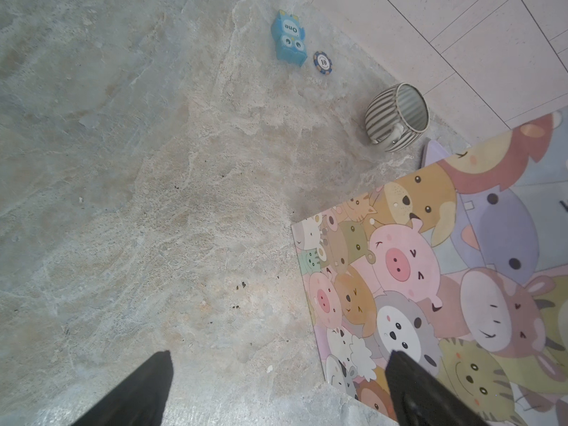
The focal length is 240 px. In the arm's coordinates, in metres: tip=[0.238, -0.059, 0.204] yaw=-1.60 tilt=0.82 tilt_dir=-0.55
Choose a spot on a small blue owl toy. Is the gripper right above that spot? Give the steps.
Small blue owl toy: pixel (288, 31)
Spot straight below the gripper: (195, 311)
Error right in the picture ≈ 0.105 m
Error up in the picture ≈ 0.383 m
Picture right, in the arm's axes = (cos(yaw), sin(yaw)) = (cos(-1.60), sin(-1.60)) = (-0.029, -1.000)
Picture up, in the arm's axes = (-sin(yaw), cos(yaw)) = (1.000, -0.029)
Move = error right × picture right + error up × picture up = 0.105 × (-0.029, -1.000) + 0.383 × (1.000, -0.029) = (0.380, -0.116) m
Goal = tip + move = (0.238, -0.059) + (0.380, -0.116) = (0.618, -0.175) m
Distance to move = √(0.380² + (-0.116)²) = 0.397 m
Lined up (within 0.02 m)? 0.397 ≥ 0.02, so no
